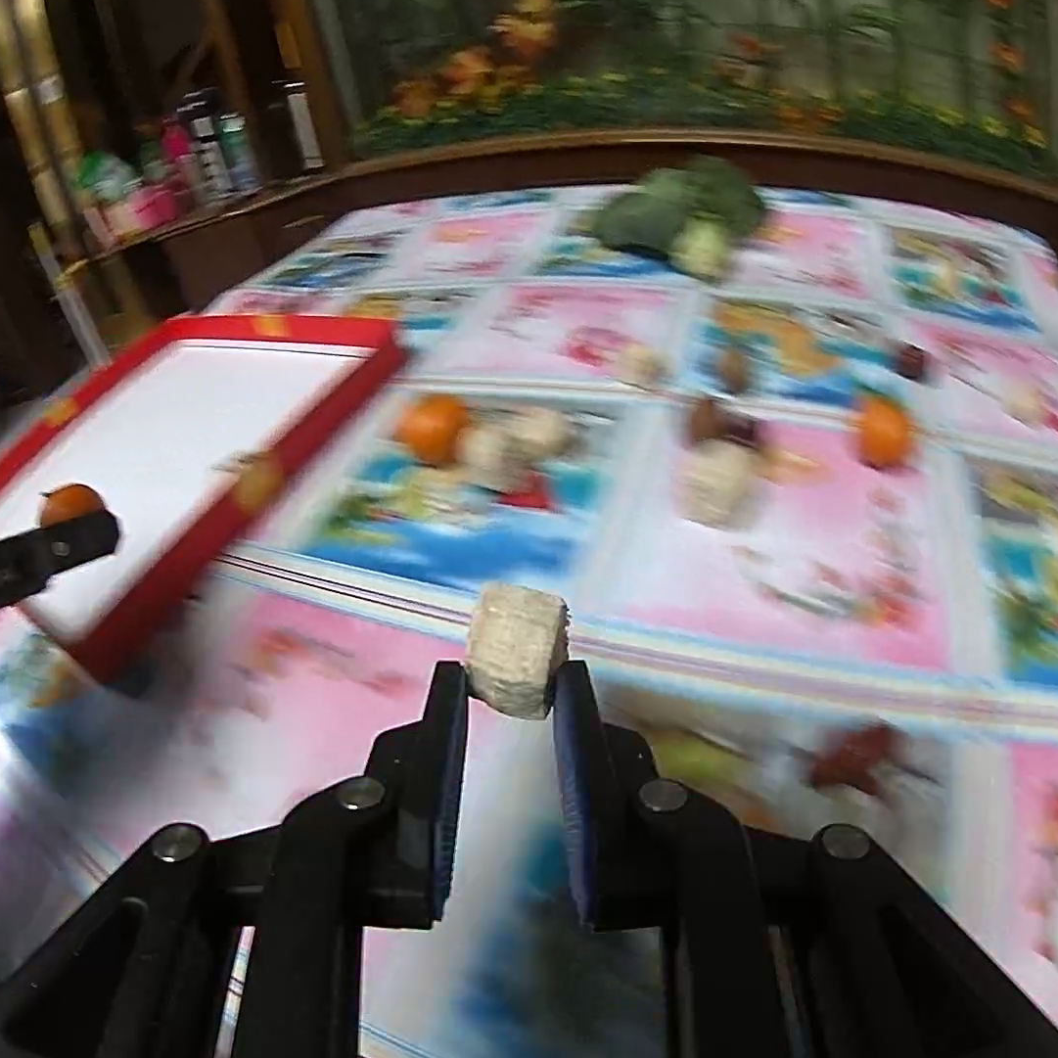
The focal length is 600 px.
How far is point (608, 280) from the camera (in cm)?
40.6
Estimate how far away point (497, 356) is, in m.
0.345
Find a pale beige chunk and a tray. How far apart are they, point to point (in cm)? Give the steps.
Pale beige chunk: pixel (519, 648), depth ≈ 11.7 cm
Tray: pixel (306, 329), depth ≈ 38.1 cm
Difference across the image ≈ 21.2 cm
Depth difference = 38.1 − 11.7 = 26.4 cm
Straight-line distance = √(difference across the image² + depth difference²) = √(21.2² + 26.4²) = 33.9 cm
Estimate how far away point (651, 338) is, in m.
0.332
